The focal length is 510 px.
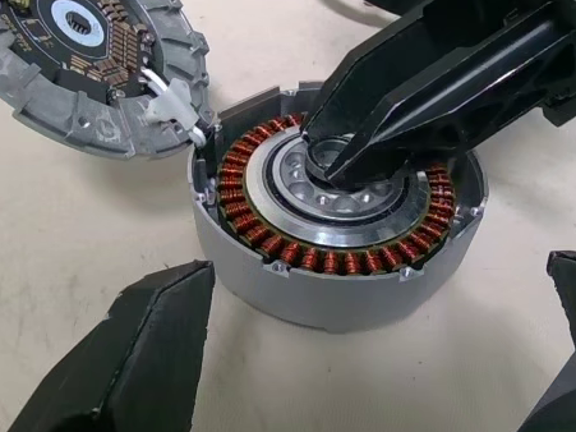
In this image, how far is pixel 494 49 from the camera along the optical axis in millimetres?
117

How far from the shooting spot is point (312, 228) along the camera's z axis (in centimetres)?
14.1

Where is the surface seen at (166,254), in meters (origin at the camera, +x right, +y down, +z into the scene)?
(-0.037, 0.012, 0.160)

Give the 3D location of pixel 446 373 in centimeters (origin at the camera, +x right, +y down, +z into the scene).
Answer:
(4.4, 4.4, 13.6)

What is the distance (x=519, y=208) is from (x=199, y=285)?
0.132 meters

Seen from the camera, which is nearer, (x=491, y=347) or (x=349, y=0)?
(x=491, y=347)

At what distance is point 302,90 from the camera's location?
17.8cm

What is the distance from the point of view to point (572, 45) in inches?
4.56

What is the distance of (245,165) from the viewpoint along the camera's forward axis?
0.525 feet

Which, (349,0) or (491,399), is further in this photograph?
(349,0)

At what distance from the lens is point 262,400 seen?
13.0 centimetres

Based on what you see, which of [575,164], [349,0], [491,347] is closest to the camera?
[491,347]

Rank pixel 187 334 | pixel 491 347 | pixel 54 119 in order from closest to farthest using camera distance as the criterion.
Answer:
pixel 187 334
pixel 54 119
pixel 491 347

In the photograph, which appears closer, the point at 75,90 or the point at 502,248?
the point at 75,90

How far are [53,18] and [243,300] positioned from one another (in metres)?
0.093

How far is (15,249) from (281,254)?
0.274 ft

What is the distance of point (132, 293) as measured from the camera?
0.272ft

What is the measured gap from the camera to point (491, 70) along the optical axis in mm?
117

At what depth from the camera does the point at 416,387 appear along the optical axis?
0.438 feet

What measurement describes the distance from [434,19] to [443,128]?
3.9 cm

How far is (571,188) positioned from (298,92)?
11.4cm

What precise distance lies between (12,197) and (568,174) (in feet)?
0.679

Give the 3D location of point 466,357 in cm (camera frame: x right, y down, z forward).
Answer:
(5.1, 4.0, 14.0)
